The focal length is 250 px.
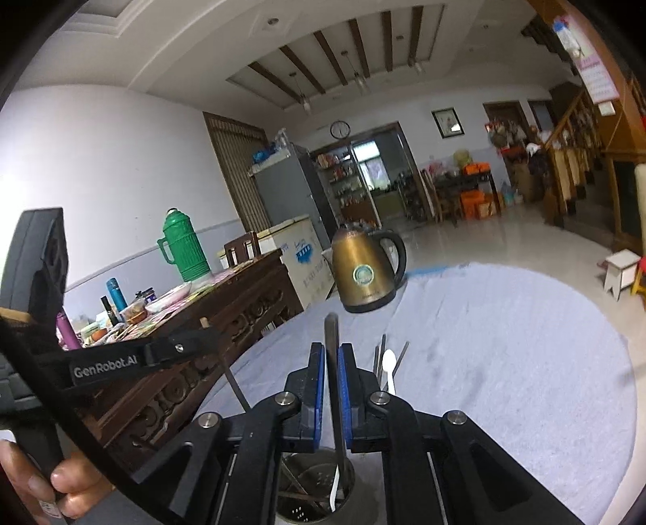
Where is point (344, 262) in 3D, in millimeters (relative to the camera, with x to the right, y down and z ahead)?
(44, -57, 628)

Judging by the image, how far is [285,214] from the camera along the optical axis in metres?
2.979

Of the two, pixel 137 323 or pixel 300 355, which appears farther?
pixel 137 323

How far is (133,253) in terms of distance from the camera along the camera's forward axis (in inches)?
49.54

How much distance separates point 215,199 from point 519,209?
14.588 feet

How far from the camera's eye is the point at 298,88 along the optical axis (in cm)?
279.5

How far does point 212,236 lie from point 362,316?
1899mm

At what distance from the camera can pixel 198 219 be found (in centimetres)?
191.9

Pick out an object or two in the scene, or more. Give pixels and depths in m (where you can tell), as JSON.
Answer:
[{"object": "white spoon", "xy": [333, 494], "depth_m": 0.160}, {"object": "dark utensil handle", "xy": [332, 326]}, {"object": "round table", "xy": [504, 343], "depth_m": 0.327}]

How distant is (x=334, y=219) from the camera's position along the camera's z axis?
11.358 ft

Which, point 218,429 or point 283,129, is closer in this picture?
point 218,429

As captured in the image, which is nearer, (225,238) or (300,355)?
(300,355)

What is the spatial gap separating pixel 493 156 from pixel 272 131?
160.97 inches

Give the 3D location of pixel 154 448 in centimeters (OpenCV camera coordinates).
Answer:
(-36.6, 34.5, 34.1)

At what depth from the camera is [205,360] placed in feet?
1.860

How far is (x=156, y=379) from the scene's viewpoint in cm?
41.4

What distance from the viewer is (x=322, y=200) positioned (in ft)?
10.357

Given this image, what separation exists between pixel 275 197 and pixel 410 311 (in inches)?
109.31
